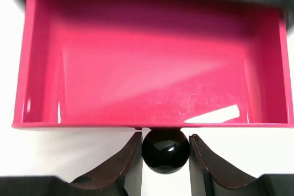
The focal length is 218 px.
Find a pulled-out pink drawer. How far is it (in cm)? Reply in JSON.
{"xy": [155, 65], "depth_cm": 16.3}
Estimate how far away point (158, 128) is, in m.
0.14
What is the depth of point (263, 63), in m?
0.17
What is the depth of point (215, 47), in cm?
17.4
